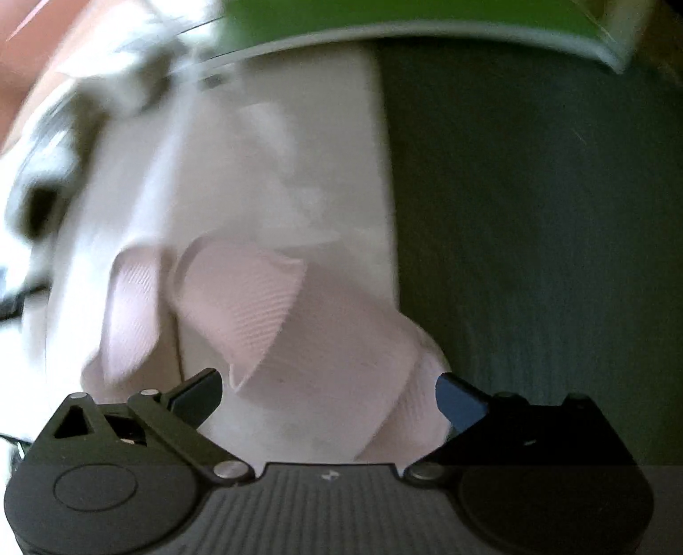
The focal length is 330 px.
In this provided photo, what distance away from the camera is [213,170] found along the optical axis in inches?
10.46

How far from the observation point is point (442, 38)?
0.254 meters

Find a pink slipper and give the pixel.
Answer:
[306, 348]

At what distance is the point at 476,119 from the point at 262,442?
295 millimetres

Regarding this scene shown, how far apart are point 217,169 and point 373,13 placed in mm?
222

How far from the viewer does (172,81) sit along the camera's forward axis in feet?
1.047

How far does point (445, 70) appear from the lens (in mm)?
244

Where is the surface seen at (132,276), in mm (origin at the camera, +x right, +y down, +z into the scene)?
(-178, -2, 232)

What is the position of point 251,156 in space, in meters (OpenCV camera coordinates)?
(-0.078, -0.107, 0.262)

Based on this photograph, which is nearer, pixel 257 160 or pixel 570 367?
pixel 570 367

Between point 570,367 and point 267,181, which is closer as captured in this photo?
point 570,367

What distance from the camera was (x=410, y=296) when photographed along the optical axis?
20.6 cm

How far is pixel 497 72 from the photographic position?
0.231m

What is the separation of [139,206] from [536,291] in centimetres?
35.4

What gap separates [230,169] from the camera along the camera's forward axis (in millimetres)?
262

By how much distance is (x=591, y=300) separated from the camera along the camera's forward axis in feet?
0.575

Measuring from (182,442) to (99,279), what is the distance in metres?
0.287
